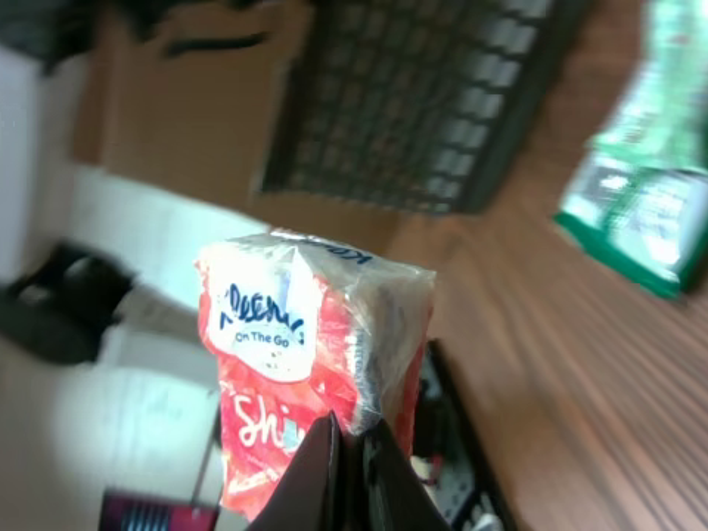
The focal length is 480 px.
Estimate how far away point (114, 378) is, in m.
2.839
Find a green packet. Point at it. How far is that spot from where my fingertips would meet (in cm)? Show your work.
Where the fingertips would meet: at (351, 440), depth ~ 9.5 cm
Green packet: at (649, 242), depth ~ 31.0 cm
Ahead = object depth - fingertip depth = 31.0 - 9.5 = 21.5 cm
Right of the fingertips ~ 19.4 cm
Down from the fingertips ~ -4.9 cm
Straight-line distance = sqrt(ahead**2 + right**2 + down**2) = sqrt(21.5**2 + 19.4**2 + (-4.9)**2) = 29.4 cm
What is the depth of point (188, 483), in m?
3.192
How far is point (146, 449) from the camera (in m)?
3.045
